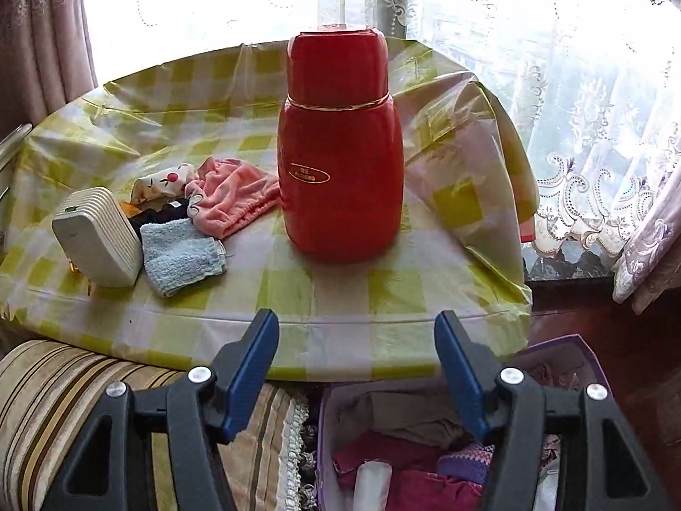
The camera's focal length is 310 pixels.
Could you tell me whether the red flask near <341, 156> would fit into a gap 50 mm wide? No.
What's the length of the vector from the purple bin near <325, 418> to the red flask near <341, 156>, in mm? 237 mm.
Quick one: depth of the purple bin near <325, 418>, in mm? 251 mm.
